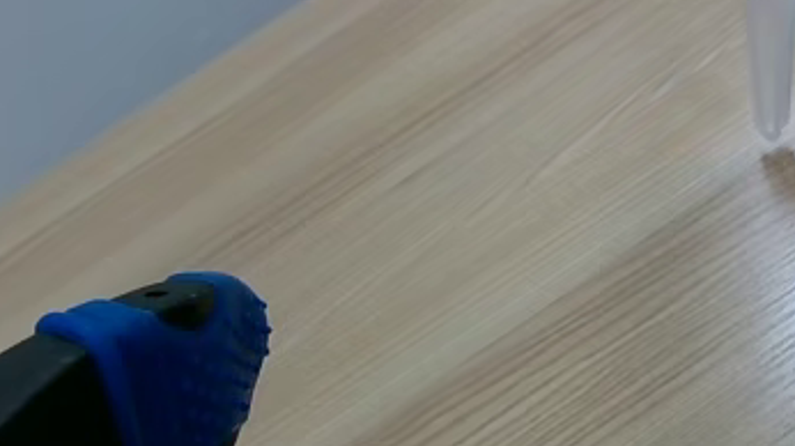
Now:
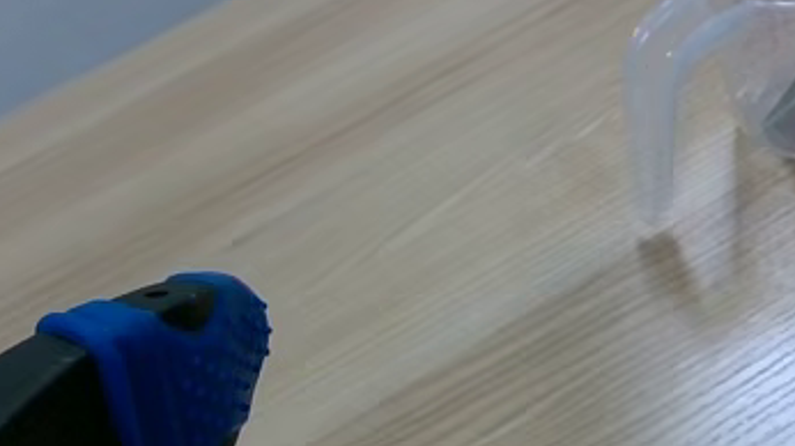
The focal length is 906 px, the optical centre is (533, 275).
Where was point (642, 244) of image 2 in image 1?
[764, 157]
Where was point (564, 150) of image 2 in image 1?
[686, 80]
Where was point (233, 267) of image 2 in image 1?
[407, 200]
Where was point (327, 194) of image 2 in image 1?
[479, 132]
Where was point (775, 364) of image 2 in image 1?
out of view
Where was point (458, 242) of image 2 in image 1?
[602, 165]
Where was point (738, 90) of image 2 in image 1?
out of view
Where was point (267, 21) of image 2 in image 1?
out of view
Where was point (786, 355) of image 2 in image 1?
out of view
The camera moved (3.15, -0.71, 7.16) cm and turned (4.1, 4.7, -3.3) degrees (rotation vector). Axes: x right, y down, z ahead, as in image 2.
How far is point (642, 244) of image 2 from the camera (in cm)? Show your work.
Match in image 1: (764, 157)
Lens distortion: small
Without the rotation = (764, 157) rotated by (-4.1, -4.7, 3.3) degrees = (690, 235)
Disparity in x = 690 - 642 = 48 px
Pixels from centre = 690 - 533 = 157 px
Depth = (focal length * move right - pixels from centre * move ahead) / disparity = (906 * 3.15 - 157 * 7.16) / 48 = (2853.9 - 1124.12) / 48 = 1729.78 / 48 = 36.0 cm
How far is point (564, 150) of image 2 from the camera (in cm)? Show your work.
Match in image 1: (686, 80)
Lens distortion: small
Without the rotation = (686, 80) rotated by (-4.1, -4.7, 3.3) degrees = (618, 155)
Disparity in x = 618 - 564 = 54 px
Pixels from centre = 618 - 533 = 85 px
Depth = (focal length * move right - pixels from centre * move ahead) / disparity = (906 * 3.15 - 85 * 7.16) / 54 = (2853.9 - 608.6) / 54 = 2245.3 / 54 = 41.6 cm
